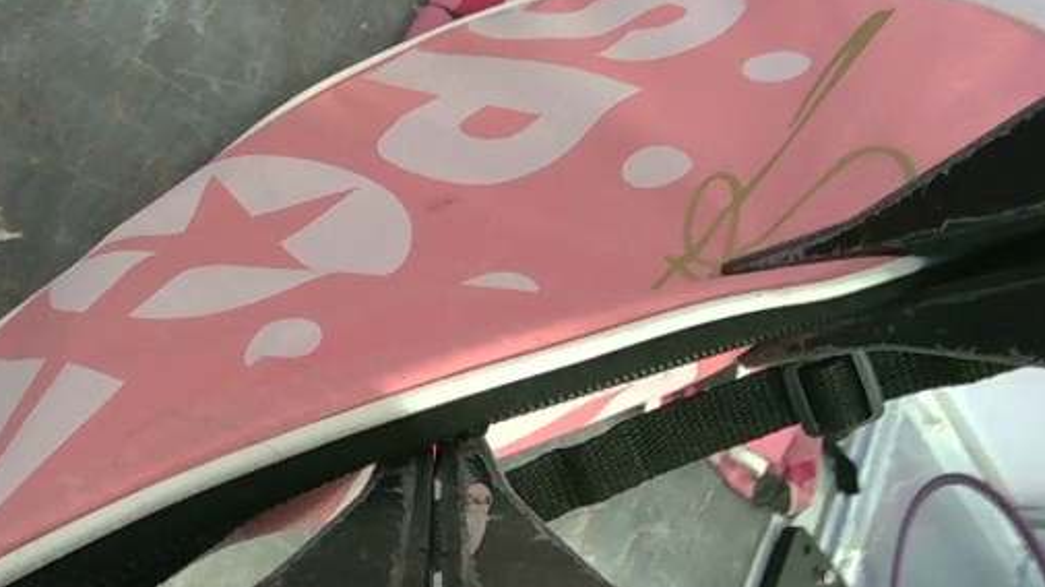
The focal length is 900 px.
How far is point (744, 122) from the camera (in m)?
0.249
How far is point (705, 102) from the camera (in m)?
0.261
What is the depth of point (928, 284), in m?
0.156
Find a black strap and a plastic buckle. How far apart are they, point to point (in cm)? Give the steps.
Black strap: at (820, 395), depth: about 20.8 cm
Plastic buckle: at (870, 375), depth: about 20.5 cm
Difference in the image plane: about 1.1 cm
Depth difference = 20.8 - 20.5 = 0.3 cm
Straight-line distance = sqrt(difference in the image plane^2 + depth difference^2) = sqrt(1.1^2 + 0.3^2) = 1.1 cm
